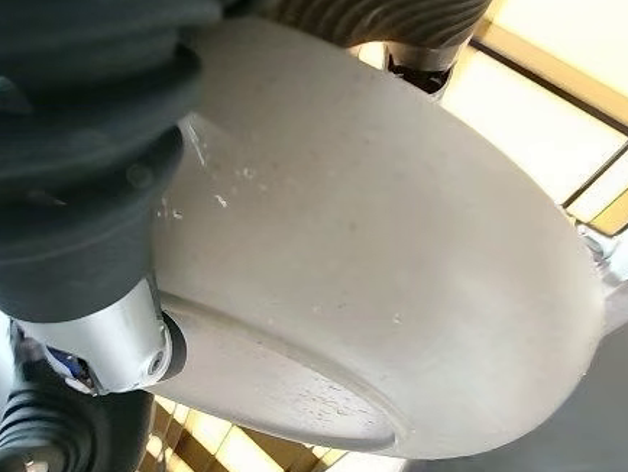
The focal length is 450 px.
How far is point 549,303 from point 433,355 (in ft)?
0.083

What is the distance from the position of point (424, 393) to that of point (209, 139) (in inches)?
2.27

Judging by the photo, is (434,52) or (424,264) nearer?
(424,264)

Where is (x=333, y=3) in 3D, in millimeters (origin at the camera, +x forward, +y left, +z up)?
(81, -3, 37)

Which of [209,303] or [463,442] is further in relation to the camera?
[463,442]

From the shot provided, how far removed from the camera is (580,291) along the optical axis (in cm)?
9.5

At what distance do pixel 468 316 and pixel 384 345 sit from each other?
0.045 ft

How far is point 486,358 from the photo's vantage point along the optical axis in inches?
3.20

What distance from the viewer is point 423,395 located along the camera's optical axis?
0.083 meters

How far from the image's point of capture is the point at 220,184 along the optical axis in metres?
0.072

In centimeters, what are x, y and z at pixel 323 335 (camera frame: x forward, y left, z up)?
(7.6, -0.2, -1.7)

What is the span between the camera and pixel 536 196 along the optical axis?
0.296ft

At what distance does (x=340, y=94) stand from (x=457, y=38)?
51 mm

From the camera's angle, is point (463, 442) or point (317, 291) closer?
point (317, 291)

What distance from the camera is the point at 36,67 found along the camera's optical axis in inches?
1.74

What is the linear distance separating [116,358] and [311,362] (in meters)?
0.048

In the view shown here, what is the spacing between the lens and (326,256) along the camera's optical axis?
0.068 metres

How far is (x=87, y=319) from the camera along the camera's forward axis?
0.083 metres

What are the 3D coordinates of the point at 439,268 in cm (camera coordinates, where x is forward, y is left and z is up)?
(7.2, -1.9, -0.5)

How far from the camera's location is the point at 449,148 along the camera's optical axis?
7.9 cm

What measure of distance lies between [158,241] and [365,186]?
0.121ft
